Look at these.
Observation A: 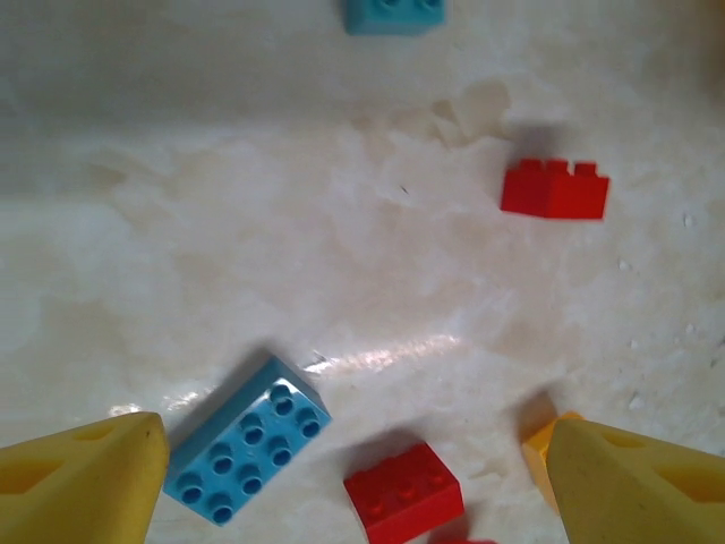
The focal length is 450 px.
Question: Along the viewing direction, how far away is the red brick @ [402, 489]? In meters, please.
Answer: about 0.202 m

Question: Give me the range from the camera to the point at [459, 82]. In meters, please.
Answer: about 0.188 m

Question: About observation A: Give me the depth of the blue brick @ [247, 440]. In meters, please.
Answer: about 0.173 m

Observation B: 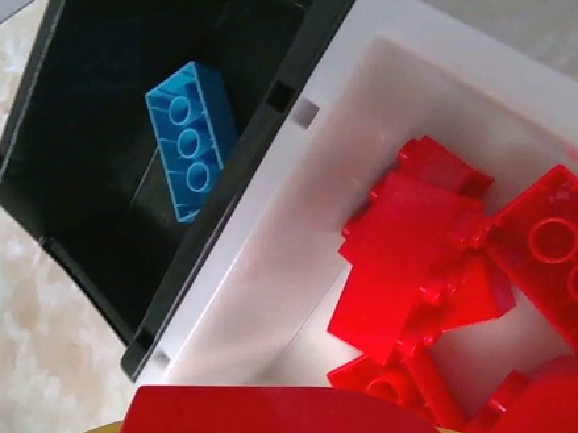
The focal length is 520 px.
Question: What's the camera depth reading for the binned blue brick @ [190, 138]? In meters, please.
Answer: about 0.234 m

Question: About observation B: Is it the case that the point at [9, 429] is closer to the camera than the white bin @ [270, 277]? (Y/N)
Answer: N

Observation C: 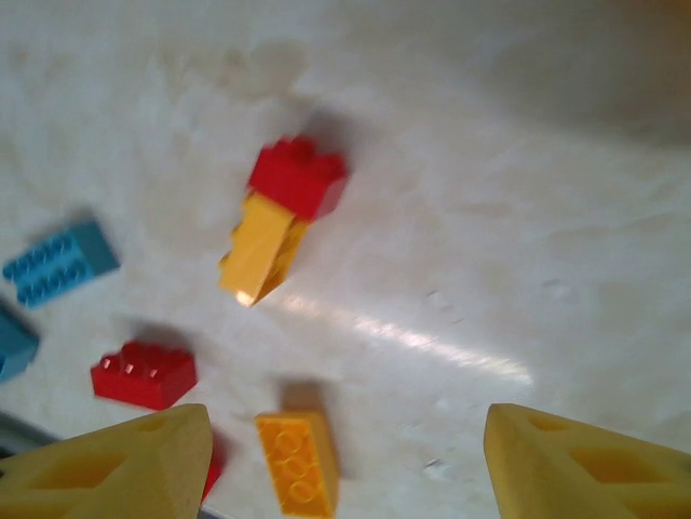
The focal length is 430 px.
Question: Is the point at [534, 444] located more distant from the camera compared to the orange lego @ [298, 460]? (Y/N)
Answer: N

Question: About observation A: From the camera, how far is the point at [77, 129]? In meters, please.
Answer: about 0.147 m

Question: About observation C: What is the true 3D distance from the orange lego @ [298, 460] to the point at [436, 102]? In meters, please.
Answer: about 0.187 m

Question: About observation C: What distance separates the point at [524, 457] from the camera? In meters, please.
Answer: about 0.075 m

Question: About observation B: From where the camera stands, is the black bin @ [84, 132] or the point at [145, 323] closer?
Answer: the point at [145, 323]

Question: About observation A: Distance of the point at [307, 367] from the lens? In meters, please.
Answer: about 0.198 m

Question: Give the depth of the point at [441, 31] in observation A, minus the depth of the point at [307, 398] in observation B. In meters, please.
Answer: 0.102 m

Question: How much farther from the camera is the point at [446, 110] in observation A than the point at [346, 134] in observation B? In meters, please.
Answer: 0.046 m

